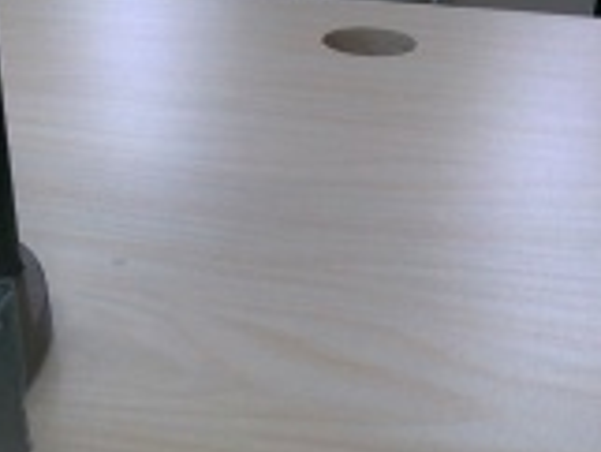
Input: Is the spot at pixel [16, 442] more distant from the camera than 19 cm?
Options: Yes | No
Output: No
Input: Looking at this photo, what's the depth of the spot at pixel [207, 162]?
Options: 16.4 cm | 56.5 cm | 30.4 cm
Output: 30.4 cm
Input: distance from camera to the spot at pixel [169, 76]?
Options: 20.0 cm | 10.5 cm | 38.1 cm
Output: 38.1 cm
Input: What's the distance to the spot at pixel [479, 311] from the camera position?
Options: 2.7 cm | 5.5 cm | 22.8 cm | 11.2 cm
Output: 22.8 cm
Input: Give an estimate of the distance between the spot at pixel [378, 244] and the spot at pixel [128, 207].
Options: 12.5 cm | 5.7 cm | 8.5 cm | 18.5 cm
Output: 8.5 cm
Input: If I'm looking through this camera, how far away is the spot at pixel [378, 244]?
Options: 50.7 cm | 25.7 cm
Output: 25.7 cm
